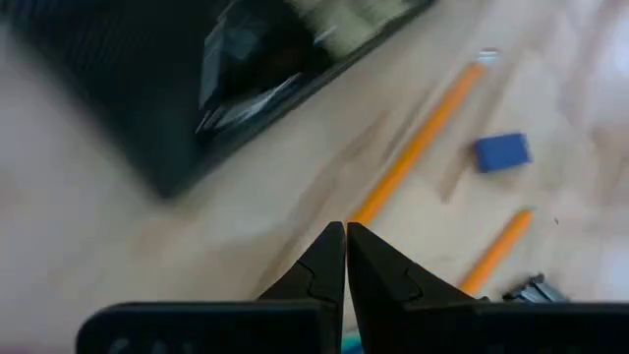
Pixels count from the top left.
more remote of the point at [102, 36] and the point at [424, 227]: point at [424, 227]
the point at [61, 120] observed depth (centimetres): 10.9
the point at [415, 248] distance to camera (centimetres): 16.1
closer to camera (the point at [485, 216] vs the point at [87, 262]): point at [87, 262]
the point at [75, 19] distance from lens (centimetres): 11.2
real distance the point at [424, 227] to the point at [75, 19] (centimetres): 17.2
